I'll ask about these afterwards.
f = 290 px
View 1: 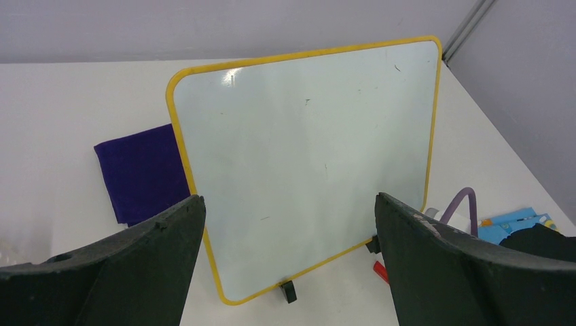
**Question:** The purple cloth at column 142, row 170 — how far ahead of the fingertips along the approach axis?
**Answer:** That'd be 19.9 centimetres.

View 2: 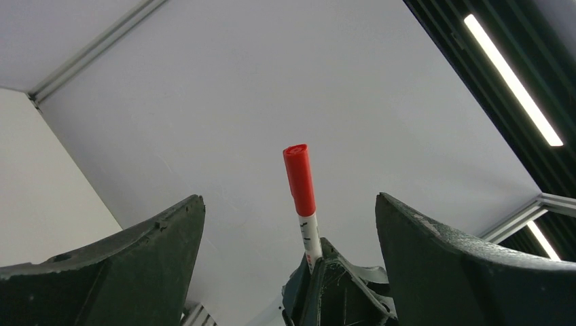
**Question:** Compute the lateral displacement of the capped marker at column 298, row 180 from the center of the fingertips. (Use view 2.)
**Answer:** About 0.5 centimetres to the right, I think.

